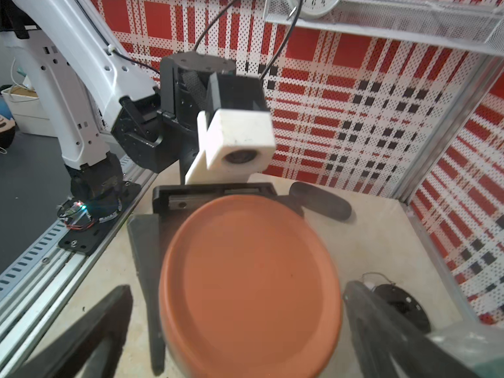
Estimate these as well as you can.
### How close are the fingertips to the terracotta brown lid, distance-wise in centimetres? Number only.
0.9

